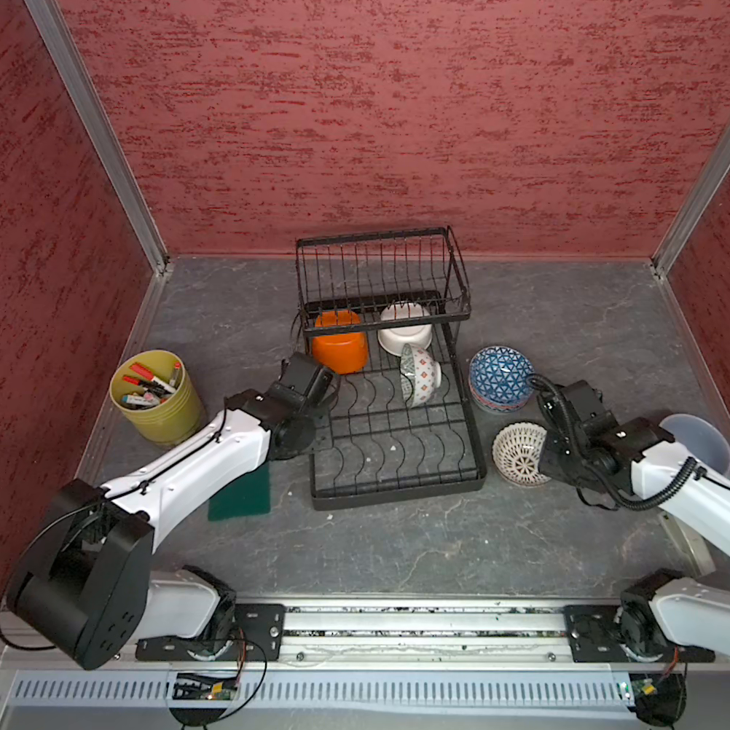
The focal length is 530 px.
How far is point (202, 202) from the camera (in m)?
1.151
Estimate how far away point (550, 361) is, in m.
1.068
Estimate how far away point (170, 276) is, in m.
1.226
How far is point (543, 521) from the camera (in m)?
0.862
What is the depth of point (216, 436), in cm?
55.5
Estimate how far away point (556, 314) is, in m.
1.149
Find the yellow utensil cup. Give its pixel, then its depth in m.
(154, 387), 0.902 m
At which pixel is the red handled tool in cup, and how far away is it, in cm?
(151, 390), 90.6 cm
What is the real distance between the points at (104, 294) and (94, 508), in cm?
69.4
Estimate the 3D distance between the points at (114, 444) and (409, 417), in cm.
53.1
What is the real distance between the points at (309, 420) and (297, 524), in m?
0.194
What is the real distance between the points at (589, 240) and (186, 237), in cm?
94.0
